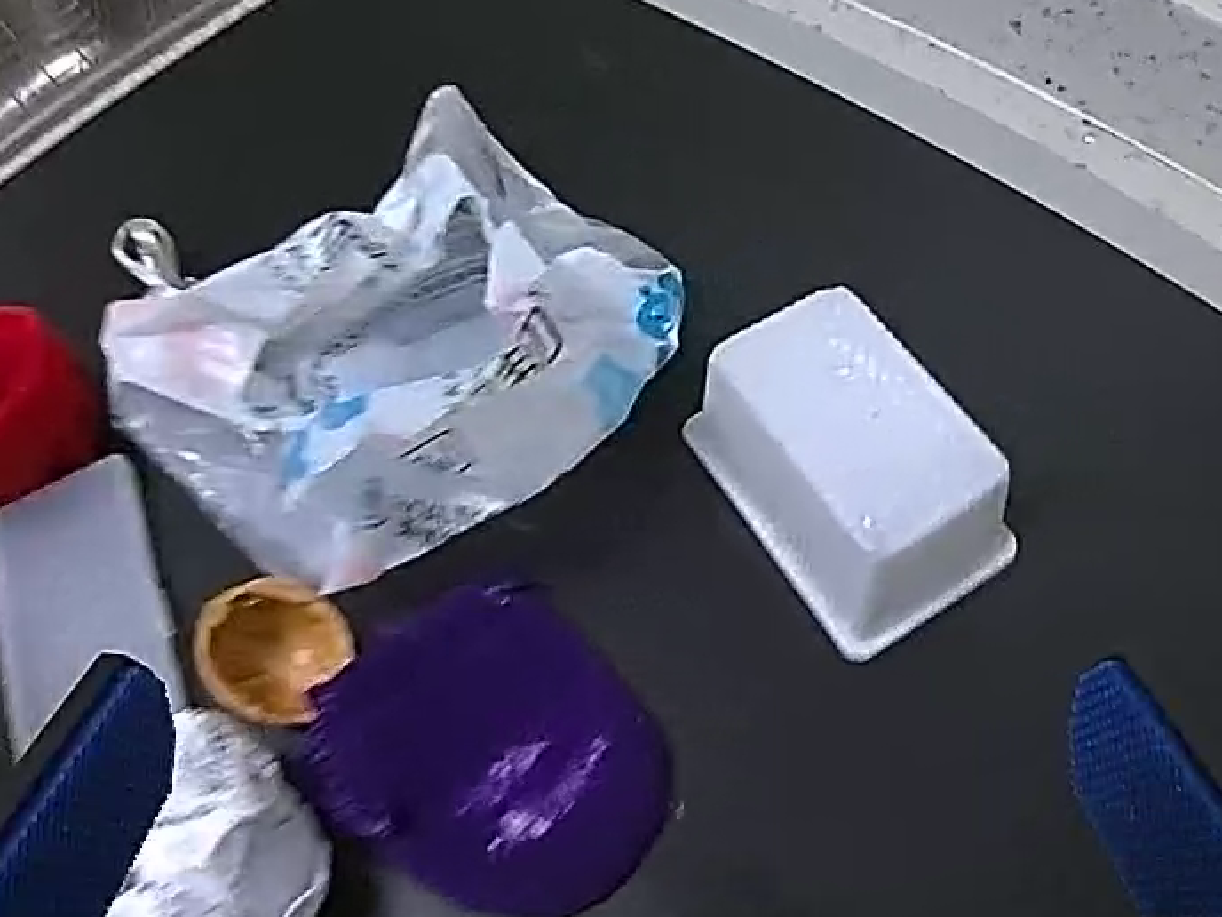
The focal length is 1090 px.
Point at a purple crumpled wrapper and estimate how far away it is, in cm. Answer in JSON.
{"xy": [498, 772], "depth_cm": 22.6}
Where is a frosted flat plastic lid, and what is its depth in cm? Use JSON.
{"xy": [75, 567], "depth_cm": 26.5}
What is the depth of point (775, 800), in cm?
22.6
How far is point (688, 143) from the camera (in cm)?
35.2
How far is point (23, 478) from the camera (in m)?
0.272
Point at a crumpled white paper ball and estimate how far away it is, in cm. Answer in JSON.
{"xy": [214, 878], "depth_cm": 18.2}
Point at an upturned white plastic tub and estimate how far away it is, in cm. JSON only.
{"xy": [853, 461], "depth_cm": 23.3}
